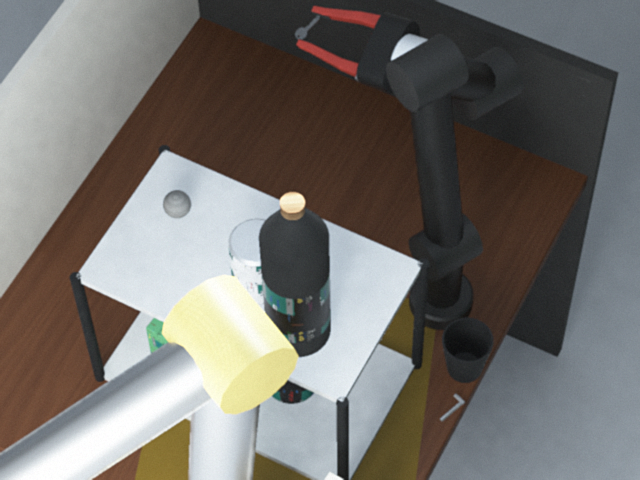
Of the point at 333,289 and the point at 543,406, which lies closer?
the point at 333,289

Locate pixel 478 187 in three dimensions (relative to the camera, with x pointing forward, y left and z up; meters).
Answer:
(2.939, -0.255, 0.084)

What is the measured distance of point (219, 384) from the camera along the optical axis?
195.9 cm

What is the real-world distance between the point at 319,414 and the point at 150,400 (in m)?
0.754

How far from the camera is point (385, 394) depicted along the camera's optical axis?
273.2cm

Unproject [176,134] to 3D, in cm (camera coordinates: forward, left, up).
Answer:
(300.2, 23.5, 17.3)

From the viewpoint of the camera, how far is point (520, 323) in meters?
3.426

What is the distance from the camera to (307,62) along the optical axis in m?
3.077

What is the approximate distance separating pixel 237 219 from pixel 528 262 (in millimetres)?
539

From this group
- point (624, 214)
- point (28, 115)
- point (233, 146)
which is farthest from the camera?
point (624, 214)

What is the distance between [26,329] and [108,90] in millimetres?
403

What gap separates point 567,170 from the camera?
295.4 cm

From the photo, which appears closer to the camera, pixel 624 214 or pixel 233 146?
pixel 233 146

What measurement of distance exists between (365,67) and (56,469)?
0.869m

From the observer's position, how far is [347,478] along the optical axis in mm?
2599

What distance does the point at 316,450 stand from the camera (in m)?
2.685

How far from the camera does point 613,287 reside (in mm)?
3538

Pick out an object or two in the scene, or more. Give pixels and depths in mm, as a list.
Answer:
- ball (177, 204): 2532 mm
